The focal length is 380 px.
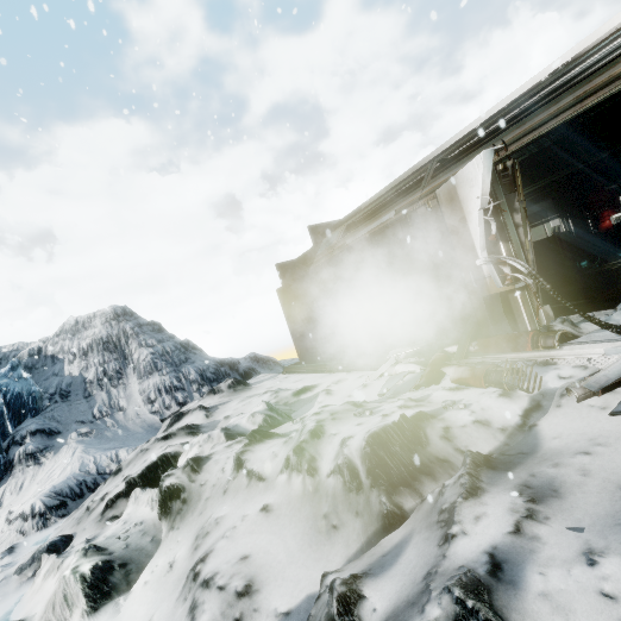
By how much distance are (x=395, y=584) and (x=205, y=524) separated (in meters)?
2.99

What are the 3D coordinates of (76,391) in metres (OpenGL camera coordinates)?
(-8.42, -2.96, -13.87)

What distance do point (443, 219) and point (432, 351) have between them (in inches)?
93.8

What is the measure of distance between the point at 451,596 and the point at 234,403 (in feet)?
29.7

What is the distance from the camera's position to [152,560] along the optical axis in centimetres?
489

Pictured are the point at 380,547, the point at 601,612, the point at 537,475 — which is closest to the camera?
the point at 601,612

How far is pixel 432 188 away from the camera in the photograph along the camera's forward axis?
7.23 meters

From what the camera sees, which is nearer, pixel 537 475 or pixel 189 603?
pixel 537 475

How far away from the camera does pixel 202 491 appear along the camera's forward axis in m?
5.36

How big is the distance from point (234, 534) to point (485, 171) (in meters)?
5.40

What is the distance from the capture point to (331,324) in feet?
35.9

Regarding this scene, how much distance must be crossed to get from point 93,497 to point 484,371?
27.0ft

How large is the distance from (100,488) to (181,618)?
6.44 meters

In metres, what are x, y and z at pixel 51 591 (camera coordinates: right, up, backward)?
(-3.27, -3.57, -4.84)

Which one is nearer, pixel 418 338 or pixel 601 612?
pixel 601 612

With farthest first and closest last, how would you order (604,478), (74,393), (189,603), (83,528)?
(74,393) → (83,528) → (189,603) → (604,478)

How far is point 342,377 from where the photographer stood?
8958 millimetres

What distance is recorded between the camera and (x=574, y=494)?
253 cm

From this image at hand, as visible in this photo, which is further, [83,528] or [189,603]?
[83,528]

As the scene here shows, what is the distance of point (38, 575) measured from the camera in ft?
18.0

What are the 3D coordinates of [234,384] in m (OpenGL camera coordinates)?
(-2.43, -2.42, -12.33)

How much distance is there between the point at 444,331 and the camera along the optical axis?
7.28 meters

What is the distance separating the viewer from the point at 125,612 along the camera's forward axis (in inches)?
169
